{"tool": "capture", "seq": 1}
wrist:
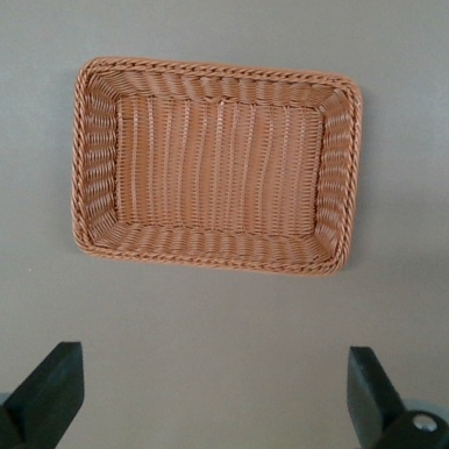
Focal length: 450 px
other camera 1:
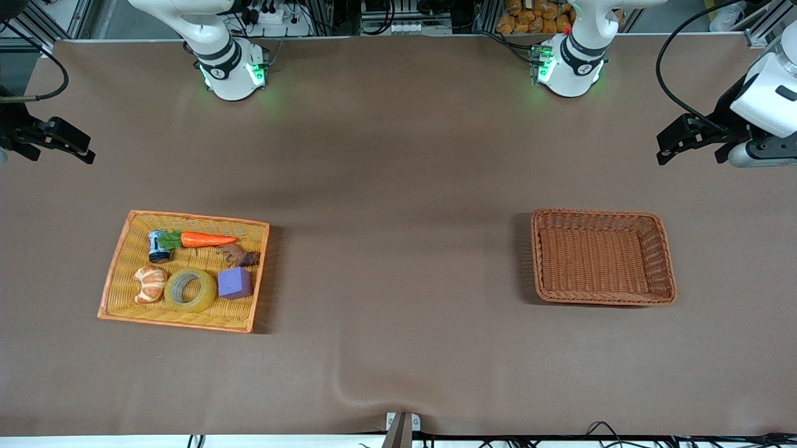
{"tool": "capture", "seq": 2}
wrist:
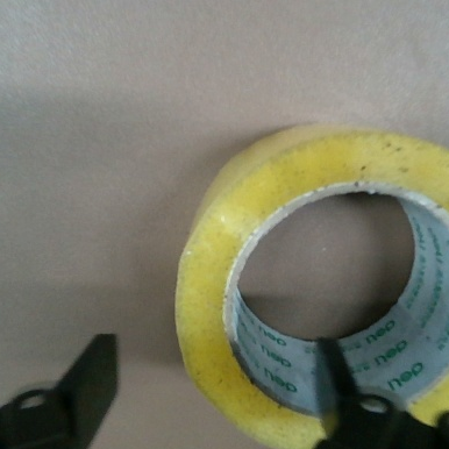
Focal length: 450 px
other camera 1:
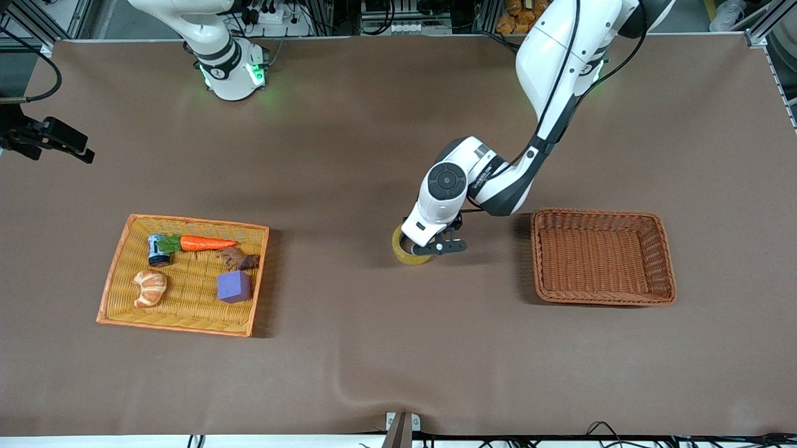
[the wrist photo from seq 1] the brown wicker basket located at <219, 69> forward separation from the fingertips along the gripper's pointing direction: 392 mm
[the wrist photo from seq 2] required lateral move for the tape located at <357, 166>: right
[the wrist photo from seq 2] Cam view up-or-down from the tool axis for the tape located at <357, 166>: up
